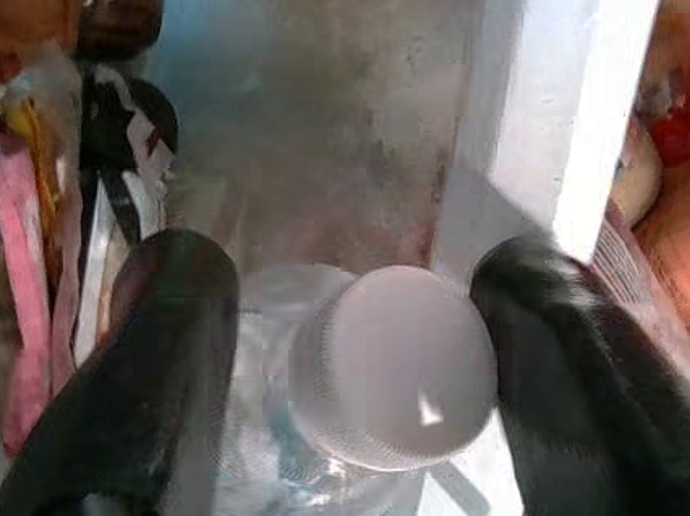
- What's the camera depth reading for pixel (230, 303) in cm? Format: JSON
- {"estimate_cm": 9.3}
- Find which of pixel (614, 314) and pixel (269, 437) lies farther from the camera. Format: JSON
- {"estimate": "pixel (269, 437)"}
- For this image, determine the depth of pixel (658, 188). Measure in cm. Format: JSON
- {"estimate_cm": 24.5}
- What's the depth to pixel (632, 193) in cm? Format: JSON
- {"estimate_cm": 23.8}
